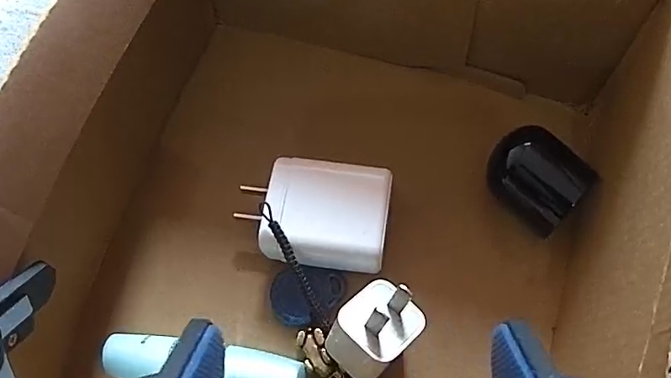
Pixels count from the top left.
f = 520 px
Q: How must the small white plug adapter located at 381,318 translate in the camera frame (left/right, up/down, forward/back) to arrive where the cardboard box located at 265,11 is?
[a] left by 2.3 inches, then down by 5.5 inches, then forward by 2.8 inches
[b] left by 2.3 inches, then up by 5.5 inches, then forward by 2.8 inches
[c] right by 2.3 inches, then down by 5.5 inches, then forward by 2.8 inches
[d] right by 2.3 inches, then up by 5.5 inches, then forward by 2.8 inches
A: b
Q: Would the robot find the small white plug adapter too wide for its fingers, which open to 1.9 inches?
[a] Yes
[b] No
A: b
